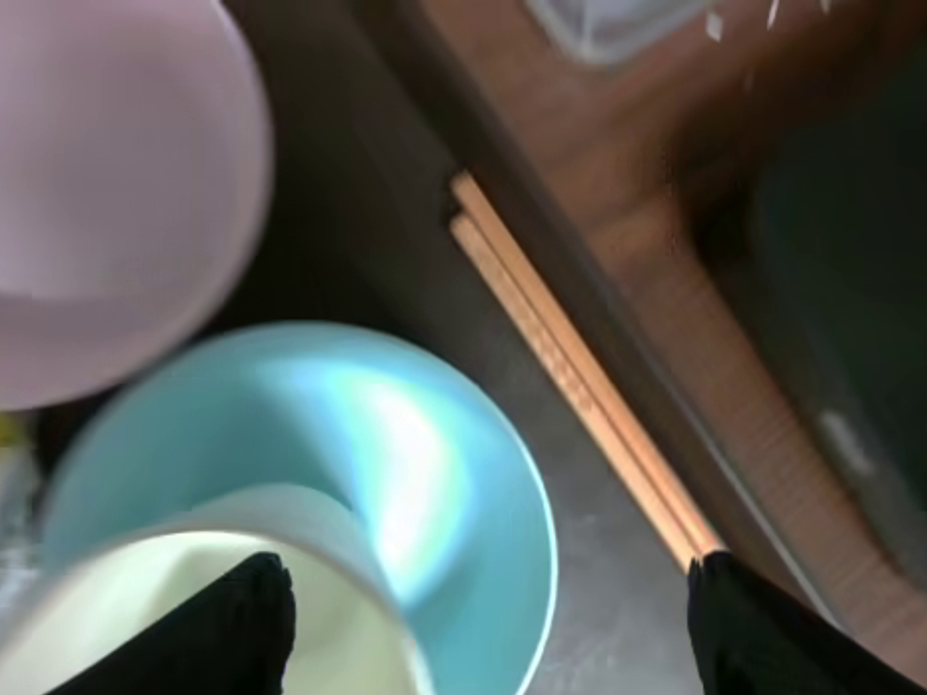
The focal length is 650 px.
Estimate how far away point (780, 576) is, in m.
0.220
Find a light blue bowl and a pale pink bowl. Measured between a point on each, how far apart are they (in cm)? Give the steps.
Light blue bowl: at (316, 406), depth ≈ 17.7 cm
Pale pink bowl: at (54, 120), depth ≈ 18.8 cm
Difference in the image plane ≈ 11.5 cm
Depth difference = 18.8 − 17.7 = 1.1 cm
Straight-line distance = √(difference in the image plane² + depth difference²) = √(11.5² + 1.1²) = 11.6 cm
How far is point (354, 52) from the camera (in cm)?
20.3
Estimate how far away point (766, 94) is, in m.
0.228
